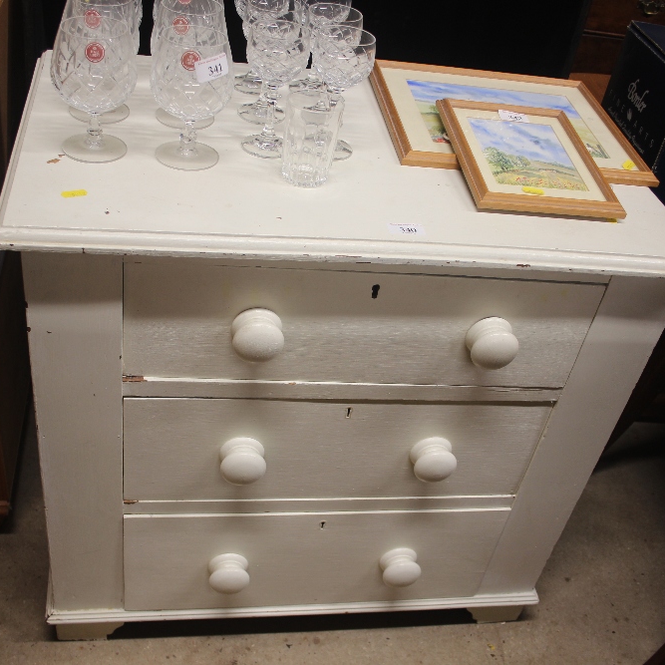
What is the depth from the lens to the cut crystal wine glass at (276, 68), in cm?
100.8
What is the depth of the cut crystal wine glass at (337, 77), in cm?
100.5
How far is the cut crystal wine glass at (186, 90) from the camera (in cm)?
92.9
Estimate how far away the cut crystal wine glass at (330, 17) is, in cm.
105.7
